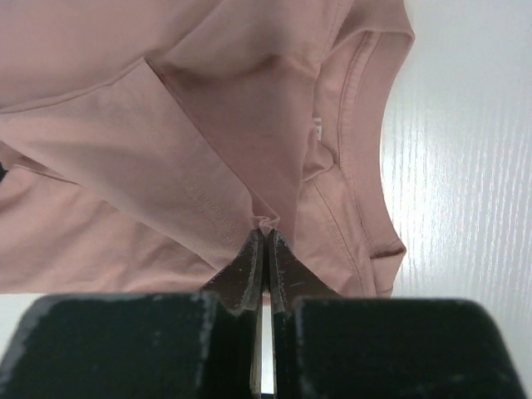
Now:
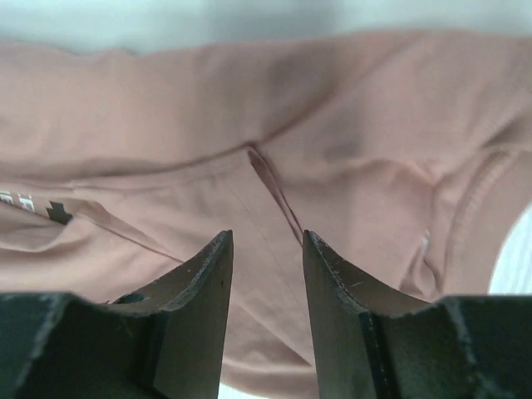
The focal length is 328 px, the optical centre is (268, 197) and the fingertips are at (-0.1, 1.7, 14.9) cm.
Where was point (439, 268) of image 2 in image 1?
[334, 147]
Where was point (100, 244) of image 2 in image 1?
[39, 193]
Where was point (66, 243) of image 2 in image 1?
[4, 199]
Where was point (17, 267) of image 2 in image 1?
out of view
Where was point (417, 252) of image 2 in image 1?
[312, 135]
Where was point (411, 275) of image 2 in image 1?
[312, 155]
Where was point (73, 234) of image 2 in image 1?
[12, 187]
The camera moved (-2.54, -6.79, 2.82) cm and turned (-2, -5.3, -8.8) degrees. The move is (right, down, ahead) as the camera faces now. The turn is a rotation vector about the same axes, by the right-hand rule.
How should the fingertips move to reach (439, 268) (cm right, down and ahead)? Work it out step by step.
Match in image 1: (334, 147)
Lens distortion: small
Without the rotation = (334, 147) rotated by (2, 5.3, 8.8) degrees = (375, 147)
Parallax in y = 147 − 268 = -121 px
Pixels from centre = 147 − 197 = -50 px
Depth = (focal length × move down − pixels from centre × move ahead) / parallax = (328 × (-6.79) − (-50) × 2.82) / (-121) = (-2227.12 − (-141)) / (-121) = -2086.12 / (-121) = 17.2 cm
Right of the camera = (x − centre x) × depth / focal length = (439 − 268) × 17.2 / 328 = 9.0 cm
Down from the camera = (y − centre y) × depth / focal length = (268 − 197) × 17.2 / 328 = 3.7 cm
From the fingertips = (right, down, depth) − fingertips = (9.0, 3.7, 17.2) − (-0.1, 1.7, 14.9) = (9.1, 2.0, 2.3) cm
Between the fingers? no
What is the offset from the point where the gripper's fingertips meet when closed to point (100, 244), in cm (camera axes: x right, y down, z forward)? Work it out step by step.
Match in image 1: (39, 193)
Lens distortion: small
Without the rotation = (39, 193) rotated by (2, 5.3, 8.8) degrees = (85, 151)
Parallax in y = 151 − 244 = -93 px
Pixels from centre = 151 − 197 = -46 px
Depth = (focal length × move down − pixels from centre × move ahead) / parallax = (328 × (-6.79) − (-46) × 2.82) / (-93) = (-2227.12 − (-129.72)) / (-93) = -2097.4 / (-93) = 22.6 cm
Right of the camera = (x − centre x) × depth / focal length = (100 − 268) × 22.6 / 328 = -11.6 cm
Down from the camera = (y − centre y) × depth / focal length = (244 − 197) × 22.6 / 328 = 3.2 cm
From the fingertips = (right, down, depth) − fingertips = (-11.6, 3.2, 22.6) − (-0.1, 1.7, 14.9) = (-11.5, 1.5, 7.7) cm
Between the fingers? no
